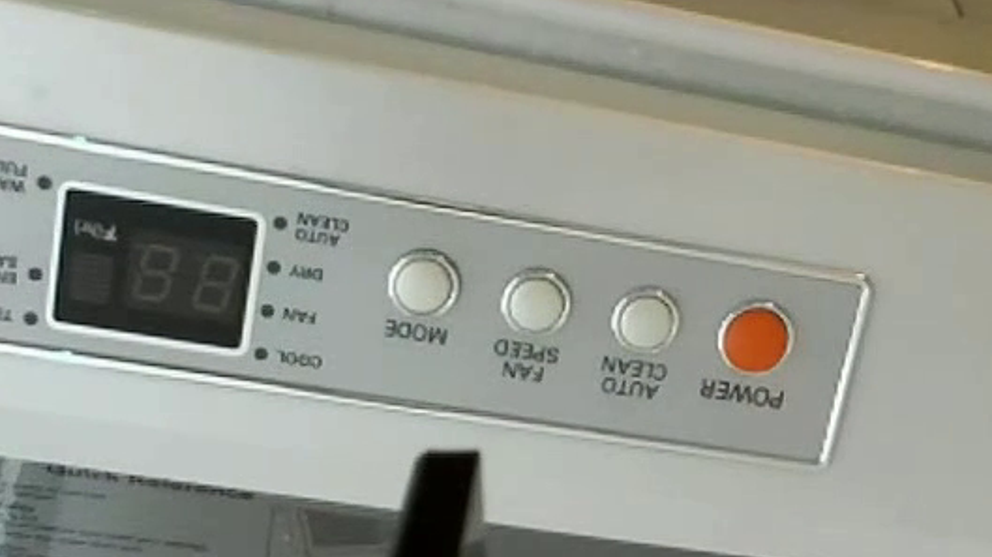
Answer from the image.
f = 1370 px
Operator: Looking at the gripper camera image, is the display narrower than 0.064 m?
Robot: yes
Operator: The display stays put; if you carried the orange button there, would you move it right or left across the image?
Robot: left
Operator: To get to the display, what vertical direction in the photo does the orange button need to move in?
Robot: up
